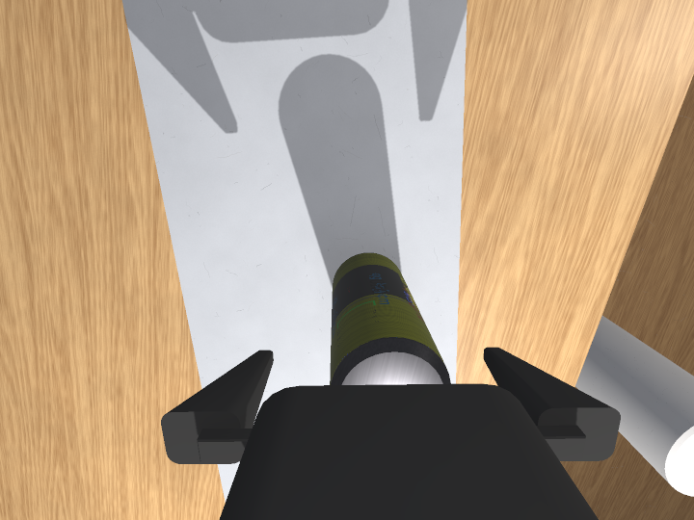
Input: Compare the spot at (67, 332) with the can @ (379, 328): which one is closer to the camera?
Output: The can @ (379, 328).
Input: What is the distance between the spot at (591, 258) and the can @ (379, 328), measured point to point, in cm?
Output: 21.2 cm.
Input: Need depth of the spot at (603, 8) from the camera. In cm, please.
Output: 24.1 cm.
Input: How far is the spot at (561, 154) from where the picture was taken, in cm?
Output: 26.7 cm.
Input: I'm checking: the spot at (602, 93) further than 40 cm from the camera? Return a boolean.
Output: False
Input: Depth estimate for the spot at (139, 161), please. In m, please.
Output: 0.261 m.
